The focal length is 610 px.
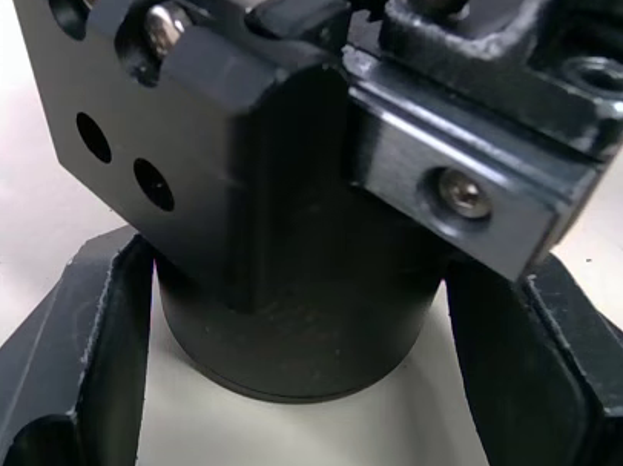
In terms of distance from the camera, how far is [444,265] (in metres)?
0.084

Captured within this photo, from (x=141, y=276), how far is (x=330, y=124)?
3.4 cm

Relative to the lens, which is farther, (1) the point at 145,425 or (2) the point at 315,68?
(1) the point at 145,425

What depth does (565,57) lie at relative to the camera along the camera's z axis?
0.179 feet

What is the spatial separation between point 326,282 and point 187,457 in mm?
37

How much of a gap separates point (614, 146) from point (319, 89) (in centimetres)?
2.6

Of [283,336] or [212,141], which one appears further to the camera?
[283,336]

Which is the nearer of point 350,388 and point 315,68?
point 315,68

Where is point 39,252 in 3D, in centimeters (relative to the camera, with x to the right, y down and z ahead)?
(-4.9, 0.4, 10.5)

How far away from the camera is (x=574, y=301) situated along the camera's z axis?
2.81 inches

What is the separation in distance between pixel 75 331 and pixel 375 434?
0.050 m

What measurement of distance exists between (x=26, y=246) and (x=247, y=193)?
0.218 feet

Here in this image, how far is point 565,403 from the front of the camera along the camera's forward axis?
0.214 feet

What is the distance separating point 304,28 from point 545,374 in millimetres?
45

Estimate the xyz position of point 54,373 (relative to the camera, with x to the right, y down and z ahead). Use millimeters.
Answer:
(-26, 14, 59)

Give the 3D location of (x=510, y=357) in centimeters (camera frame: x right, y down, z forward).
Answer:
(2.3, 1.5, 7.5)

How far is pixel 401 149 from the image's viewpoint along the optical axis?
0.057 m

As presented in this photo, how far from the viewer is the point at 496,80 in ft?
0.182

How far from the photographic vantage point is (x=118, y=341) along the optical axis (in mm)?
66

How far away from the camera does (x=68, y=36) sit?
0.058 m

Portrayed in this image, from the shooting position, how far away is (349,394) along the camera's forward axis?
3.81 inches
